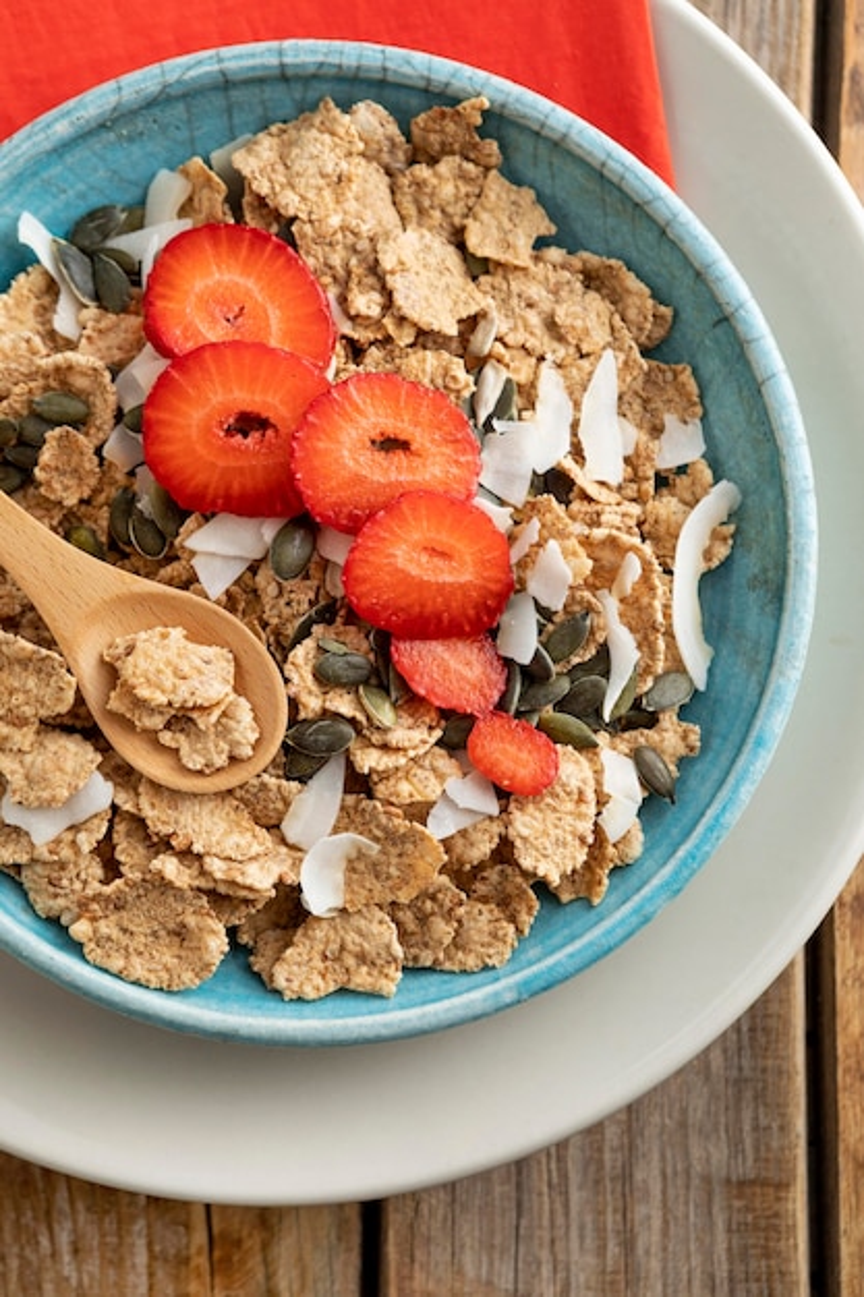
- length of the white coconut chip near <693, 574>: 3.5 centimeters
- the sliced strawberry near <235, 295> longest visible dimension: 3.1 centimeters
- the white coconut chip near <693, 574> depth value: 39.1 centimeters
